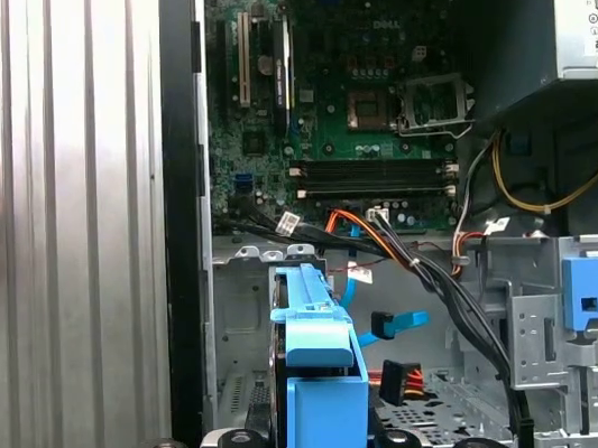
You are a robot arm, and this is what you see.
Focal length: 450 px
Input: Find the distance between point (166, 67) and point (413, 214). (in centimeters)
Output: 26.6 centimeters
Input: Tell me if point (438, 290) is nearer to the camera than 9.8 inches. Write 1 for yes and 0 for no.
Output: 0
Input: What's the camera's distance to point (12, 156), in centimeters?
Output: 42.2 centimeters
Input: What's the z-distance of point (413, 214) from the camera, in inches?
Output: 17.0 inches
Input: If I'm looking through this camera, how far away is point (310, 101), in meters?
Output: 0.430 meters
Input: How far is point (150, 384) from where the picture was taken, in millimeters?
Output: 423 millimeters
